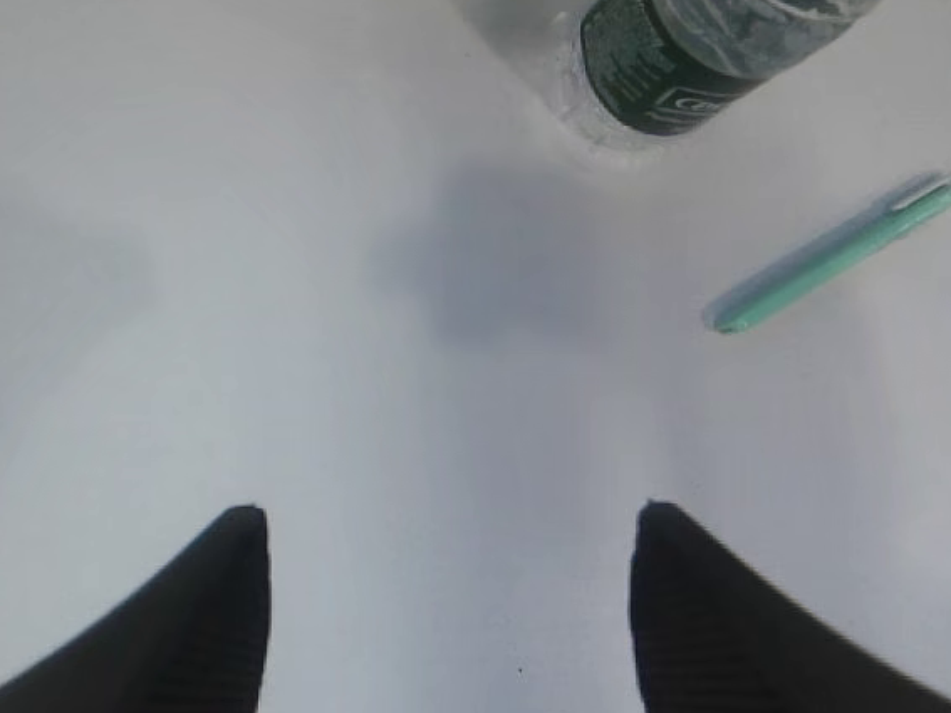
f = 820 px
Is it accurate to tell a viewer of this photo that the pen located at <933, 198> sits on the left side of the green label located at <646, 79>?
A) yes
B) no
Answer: B) no
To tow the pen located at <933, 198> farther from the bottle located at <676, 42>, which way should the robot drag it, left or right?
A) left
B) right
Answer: B) right
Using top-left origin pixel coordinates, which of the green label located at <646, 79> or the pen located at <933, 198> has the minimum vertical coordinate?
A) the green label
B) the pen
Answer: A) the green label
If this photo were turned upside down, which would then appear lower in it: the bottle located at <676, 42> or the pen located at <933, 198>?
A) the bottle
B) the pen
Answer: A) the bottle
